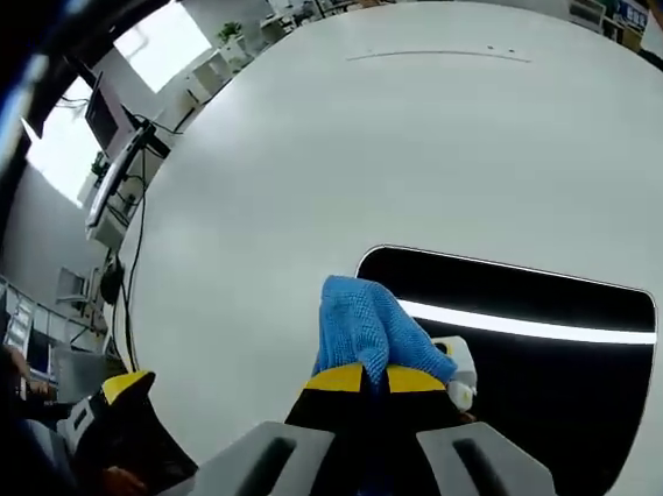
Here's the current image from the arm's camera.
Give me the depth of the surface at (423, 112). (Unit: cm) Close to 20.1 cm.
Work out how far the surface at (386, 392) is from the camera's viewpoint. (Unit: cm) I'd estimate 8.0 cm.
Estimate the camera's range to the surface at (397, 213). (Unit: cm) About 16.7 cm.
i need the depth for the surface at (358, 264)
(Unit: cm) About 16.0 cm.
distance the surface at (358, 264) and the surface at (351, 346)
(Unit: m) I'd say 0.063 m.
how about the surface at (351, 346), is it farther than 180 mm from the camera no
